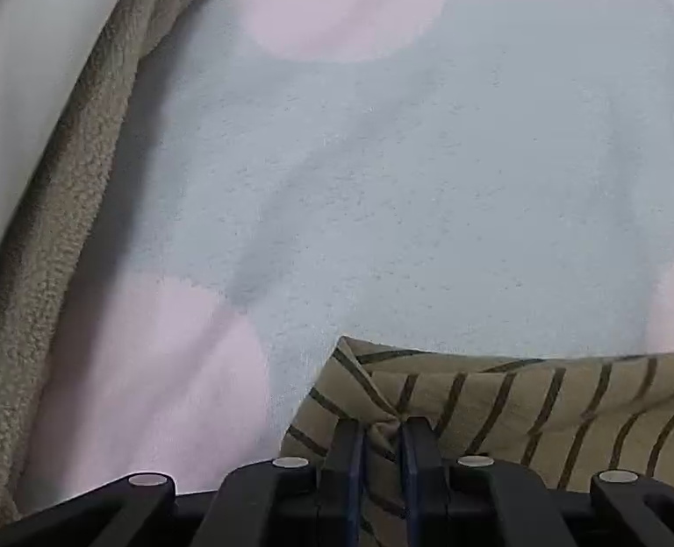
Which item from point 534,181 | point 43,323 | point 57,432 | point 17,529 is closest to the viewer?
point 17,529

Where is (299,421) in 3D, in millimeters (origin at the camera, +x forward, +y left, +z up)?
(155, 9, -35)

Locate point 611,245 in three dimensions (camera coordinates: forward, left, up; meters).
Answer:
(0.173, -0.077, 0.008)

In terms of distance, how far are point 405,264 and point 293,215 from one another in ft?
0.106

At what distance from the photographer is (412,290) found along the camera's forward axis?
168 mm

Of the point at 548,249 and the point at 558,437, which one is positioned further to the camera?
the point at 548,249

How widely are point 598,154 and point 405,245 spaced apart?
6.7 cm

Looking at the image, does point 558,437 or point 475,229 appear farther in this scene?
point 475,229

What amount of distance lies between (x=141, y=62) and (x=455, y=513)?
6.22 inches

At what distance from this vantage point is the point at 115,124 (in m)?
0.153

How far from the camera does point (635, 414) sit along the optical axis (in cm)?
14.9

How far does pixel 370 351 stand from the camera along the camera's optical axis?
160 millimetres

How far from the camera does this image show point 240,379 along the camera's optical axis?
160 mm

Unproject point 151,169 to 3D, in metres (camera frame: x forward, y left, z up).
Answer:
(0.176, 0.052, 0.029)

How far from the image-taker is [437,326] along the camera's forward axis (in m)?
0.165

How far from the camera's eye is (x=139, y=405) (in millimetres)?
157

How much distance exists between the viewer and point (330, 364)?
0.157 m

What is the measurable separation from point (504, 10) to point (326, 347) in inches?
4.89

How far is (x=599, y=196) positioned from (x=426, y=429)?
0.300 ft

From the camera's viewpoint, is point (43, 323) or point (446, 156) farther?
point (446, 156)

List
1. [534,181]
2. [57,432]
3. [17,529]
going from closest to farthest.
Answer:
1. [17,529]
2. [57,432]
3. [534,181]

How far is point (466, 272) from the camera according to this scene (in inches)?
6.68

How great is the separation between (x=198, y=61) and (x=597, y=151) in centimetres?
12.3
